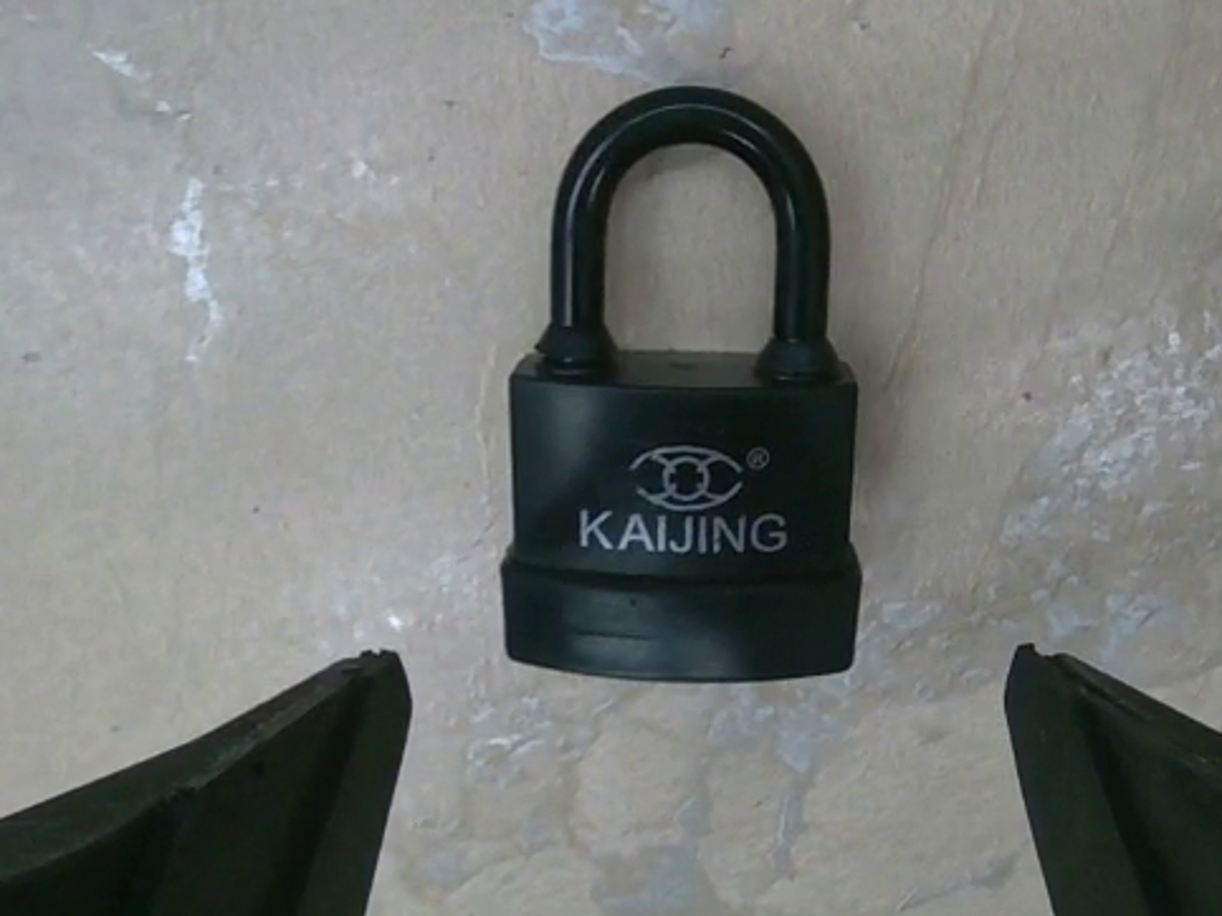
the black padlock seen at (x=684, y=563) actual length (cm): 9
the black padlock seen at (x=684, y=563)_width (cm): 5
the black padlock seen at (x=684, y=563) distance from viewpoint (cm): 17
